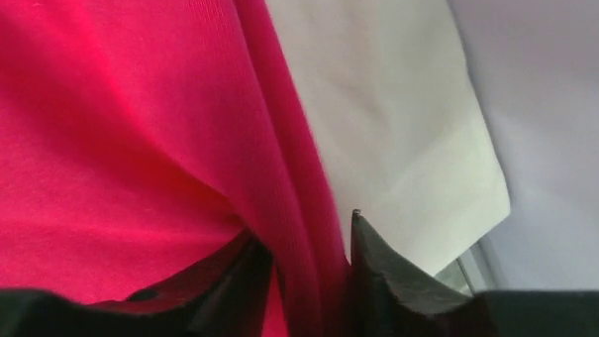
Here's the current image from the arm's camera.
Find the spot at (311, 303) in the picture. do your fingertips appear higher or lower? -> In the picture, the fingertips appear higher than the spot at (311, 303).
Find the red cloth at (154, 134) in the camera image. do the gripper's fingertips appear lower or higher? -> The gripper's fingertips are lower in the camera image.
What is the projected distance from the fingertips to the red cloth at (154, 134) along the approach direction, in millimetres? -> Around 7 millimetres forward.
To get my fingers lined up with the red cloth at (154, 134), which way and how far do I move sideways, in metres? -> 0.048 metres to the left, more or less.
